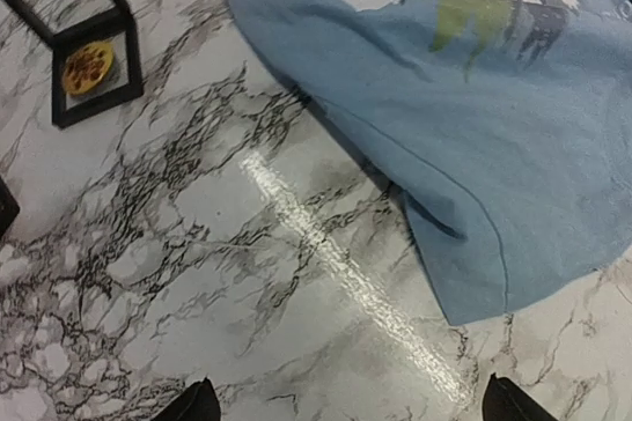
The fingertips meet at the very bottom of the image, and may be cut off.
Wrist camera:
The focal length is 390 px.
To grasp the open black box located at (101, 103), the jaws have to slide left.
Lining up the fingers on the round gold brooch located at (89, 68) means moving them 173 millimeters to the left and 80 millimeters up.
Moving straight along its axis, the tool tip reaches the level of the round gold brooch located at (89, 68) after 165 millimeters.
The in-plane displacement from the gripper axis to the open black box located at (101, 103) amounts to 162 millimeters to the left and 56 millimeters up.
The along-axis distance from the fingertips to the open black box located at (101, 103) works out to 159 millimeters.
